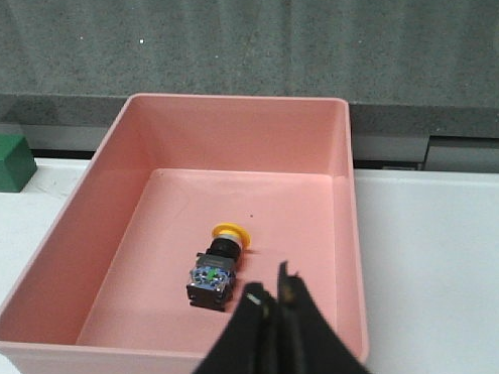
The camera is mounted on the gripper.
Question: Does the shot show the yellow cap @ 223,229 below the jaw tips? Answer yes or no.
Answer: No

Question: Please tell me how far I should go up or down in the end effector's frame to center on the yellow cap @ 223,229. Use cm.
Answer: Down by 13.9 centimeters

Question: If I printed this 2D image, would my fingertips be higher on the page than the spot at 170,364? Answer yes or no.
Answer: Yes

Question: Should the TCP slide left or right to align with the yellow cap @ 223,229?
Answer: Left

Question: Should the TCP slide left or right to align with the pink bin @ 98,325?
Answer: Left

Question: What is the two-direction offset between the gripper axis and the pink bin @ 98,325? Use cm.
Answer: Left by 15.0 centimeters and down by 19.6 centimeters

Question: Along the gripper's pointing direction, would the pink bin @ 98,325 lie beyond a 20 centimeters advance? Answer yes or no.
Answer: Yes

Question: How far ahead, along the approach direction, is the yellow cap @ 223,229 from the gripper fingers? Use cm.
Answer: 33.4 centimeters

